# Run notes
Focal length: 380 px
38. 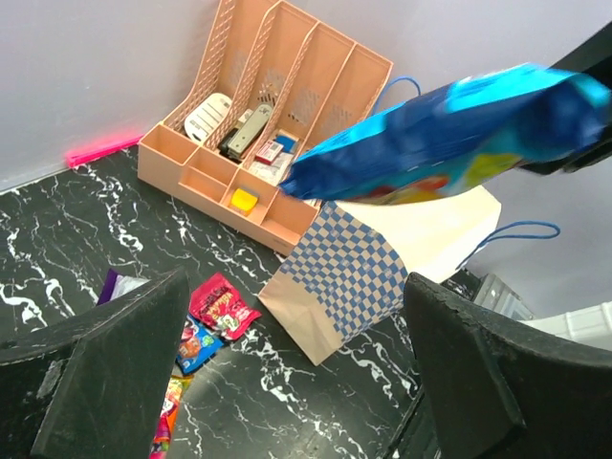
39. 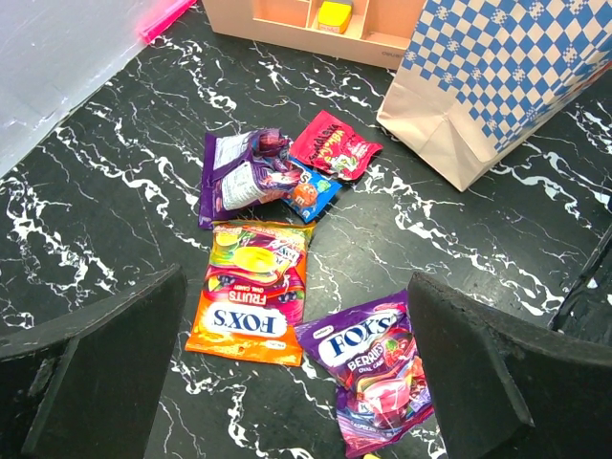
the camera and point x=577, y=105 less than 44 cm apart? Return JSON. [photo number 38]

{"answer": true}

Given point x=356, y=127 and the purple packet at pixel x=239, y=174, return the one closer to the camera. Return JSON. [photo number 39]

{"answer": "purple packet at pixel x=239, y=174"}

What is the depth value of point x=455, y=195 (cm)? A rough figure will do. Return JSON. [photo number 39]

{"answer_cm": 49}

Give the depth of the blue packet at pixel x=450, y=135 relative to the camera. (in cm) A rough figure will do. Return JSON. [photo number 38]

{"answer_cm": 19}

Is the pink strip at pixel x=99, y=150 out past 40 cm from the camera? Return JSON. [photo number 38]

{"answer": true}

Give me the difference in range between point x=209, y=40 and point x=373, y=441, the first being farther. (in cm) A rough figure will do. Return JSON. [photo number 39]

{"answer_cm": 21}

